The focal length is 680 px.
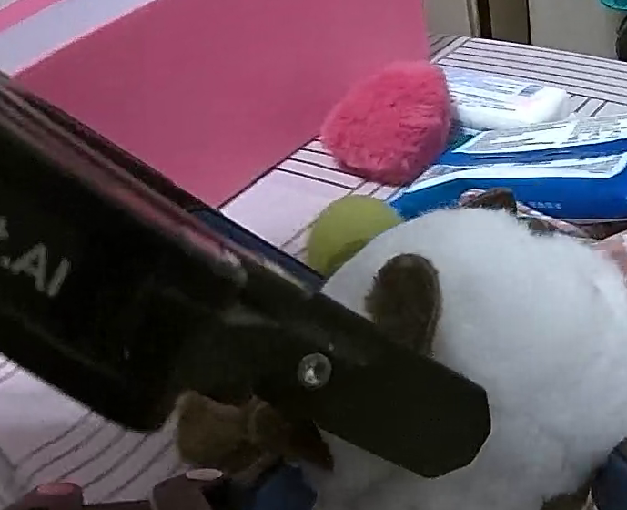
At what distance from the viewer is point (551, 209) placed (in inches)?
8.34

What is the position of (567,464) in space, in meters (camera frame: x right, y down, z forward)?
(0.047, 0.040, 0.117)

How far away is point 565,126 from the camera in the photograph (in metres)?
0.258

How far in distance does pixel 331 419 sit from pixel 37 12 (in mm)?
419

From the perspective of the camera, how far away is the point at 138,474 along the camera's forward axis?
20.8 cm

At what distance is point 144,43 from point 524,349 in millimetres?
217

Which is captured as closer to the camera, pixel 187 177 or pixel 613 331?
pixel 613 331

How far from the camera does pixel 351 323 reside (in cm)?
8.6

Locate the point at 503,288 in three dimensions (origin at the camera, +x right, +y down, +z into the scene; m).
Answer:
(0.034, 0.006, 0.117)

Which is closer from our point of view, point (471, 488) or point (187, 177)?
point (471, 488)

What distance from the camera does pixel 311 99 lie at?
1.165ft

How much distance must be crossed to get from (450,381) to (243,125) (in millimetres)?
248

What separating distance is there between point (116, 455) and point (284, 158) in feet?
0.609

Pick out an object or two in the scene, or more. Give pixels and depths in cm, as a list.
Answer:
- tall pink open box (207,62): 29.7 cm

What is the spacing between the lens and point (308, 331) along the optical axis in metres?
0.081

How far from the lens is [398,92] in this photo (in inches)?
11.85

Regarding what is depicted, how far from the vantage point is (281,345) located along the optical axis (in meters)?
0.079

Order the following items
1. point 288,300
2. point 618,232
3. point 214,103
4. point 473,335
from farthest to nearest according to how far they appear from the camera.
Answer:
point 214,103 > point 618,232 > point 473,335 > point 288,300
